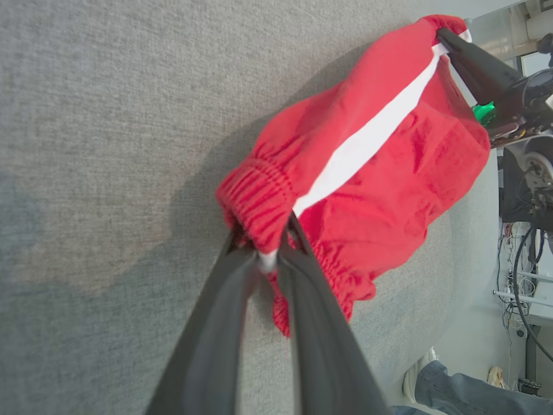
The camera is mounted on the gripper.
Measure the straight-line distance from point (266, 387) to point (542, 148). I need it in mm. Somewhere around 289 millimetres.
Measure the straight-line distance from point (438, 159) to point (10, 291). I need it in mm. Somewhere around 255 millimetres.
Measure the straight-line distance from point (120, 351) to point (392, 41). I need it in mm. Somewhere around 229 millimetres.
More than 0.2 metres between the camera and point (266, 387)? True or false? False.
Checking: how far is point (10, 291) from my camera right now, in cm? Around 7.4 centimetres.
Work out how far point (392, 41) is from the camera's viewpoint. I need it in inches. About 7.4 inches.
